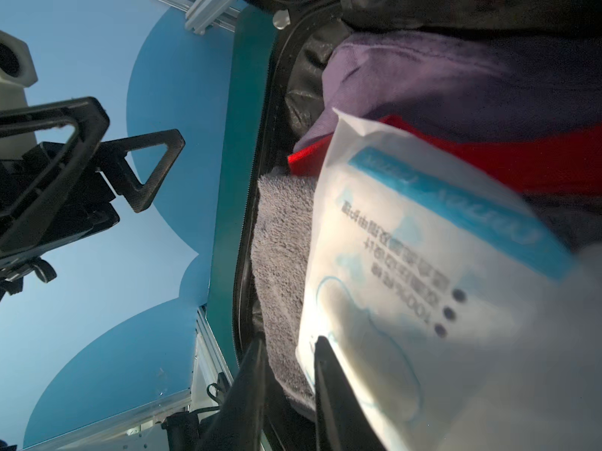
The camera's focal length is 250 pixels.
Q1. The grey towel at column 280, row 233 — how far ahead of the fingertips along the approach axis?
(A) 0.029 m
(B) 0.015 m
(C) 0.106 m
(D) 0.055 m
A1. C

